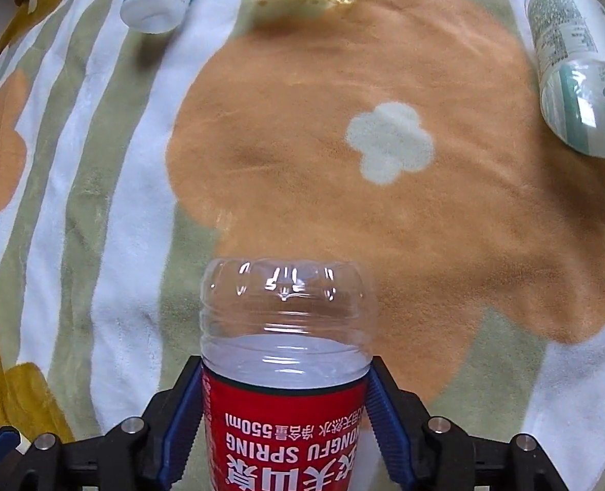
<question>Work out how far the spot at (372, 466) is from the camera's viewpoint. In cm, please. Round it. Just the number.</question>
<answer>13</answer>
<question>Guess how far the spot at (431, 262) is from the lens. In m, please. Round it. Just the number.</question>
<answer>0.14</answer>
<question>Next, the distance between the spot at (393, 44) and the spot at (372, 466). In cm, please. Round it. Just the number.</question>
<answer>24</answer>
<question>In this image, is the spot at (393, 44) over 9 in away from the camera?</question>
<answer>No.</answer>
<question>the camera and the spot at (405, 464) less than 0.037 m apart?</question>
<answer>No.</answer>
